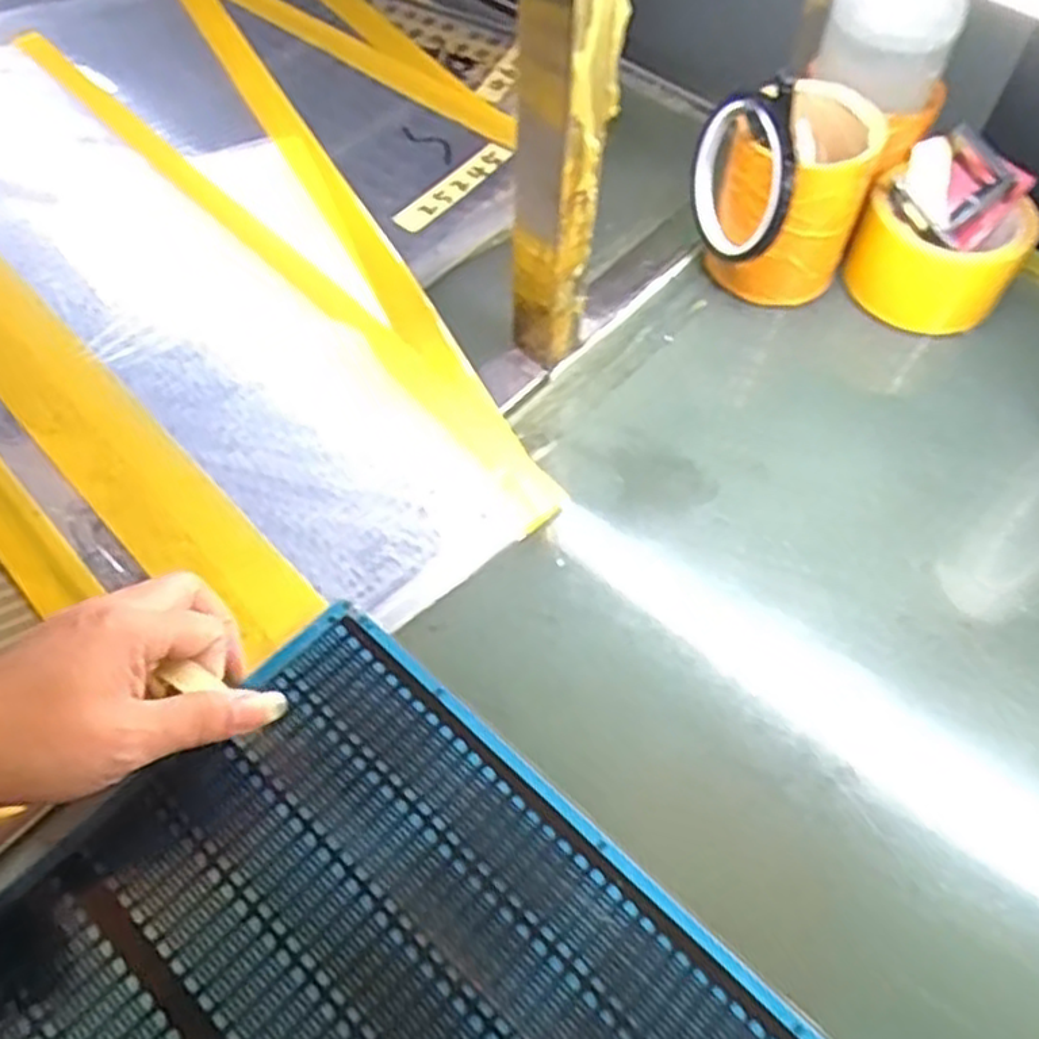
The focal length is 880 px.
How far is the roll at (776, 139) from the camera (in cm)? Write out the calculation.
Edges: (742, 91), (742, 261)
Actual size ≈ 10.0 cm
Size in pixels = 261 - 91 = 170 px
Depth = focal length * actual size / size in pixels = 880 * 10.0 / 170 = 51.8 cm
